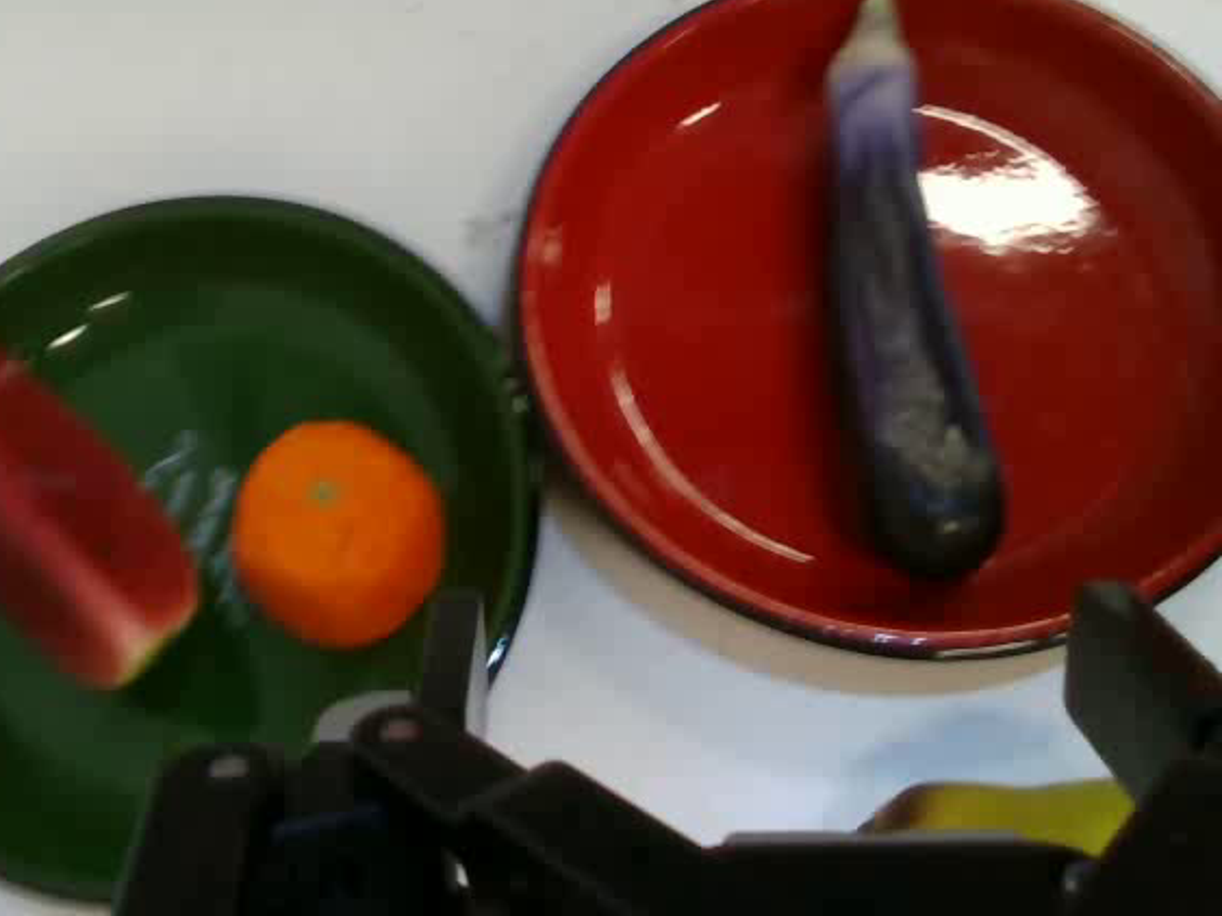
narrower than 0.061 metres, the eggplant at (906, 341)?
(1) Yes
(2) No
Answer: (1) Yes
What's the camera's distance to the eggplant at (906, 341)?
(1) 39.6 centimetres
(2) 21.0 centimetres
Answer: (1) 39.6 centimetres
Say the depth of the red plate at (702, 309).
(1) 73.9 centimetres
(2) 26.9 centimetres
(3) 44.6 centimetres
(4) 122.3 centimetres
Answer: (3) 44.6 centimetres
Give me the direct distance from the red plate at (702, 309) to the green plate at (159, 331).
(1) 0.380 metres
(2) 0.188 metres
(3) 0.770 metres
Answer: (2) 0.188 metres
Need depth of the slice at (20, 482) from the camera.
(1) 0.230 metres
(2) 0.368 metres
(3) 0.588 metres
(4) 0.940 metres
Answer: (2) 0.368 metres
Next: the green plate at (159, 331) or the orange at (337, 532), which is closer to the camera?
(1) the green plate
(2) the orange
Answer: (2) the orange
